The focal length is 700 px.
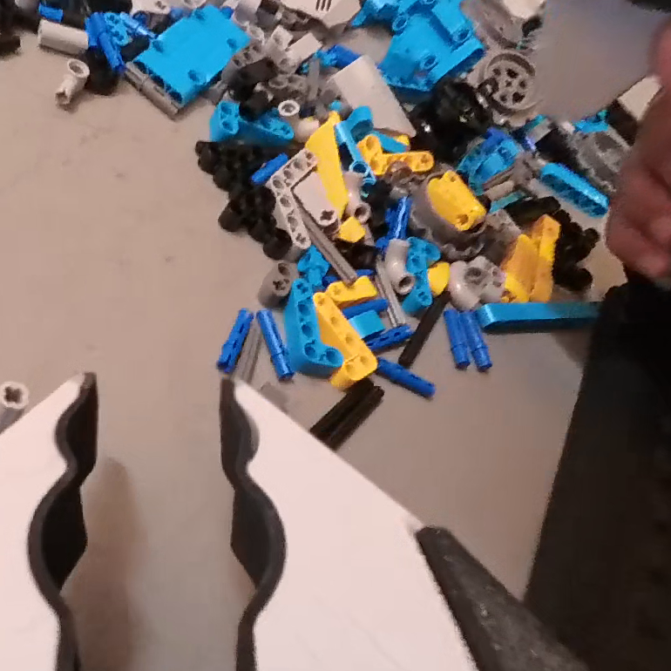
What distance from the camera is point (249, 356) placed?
0.215m

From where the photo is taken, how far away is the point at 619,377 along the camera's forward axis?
30.6 cm

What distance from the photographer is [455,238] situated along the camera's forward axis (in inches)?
11.75

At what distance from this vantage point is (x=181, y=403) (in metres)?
0.196

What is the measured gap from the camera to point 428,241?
294 millimetres

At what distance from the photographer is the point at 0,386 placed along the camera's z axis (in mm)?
150
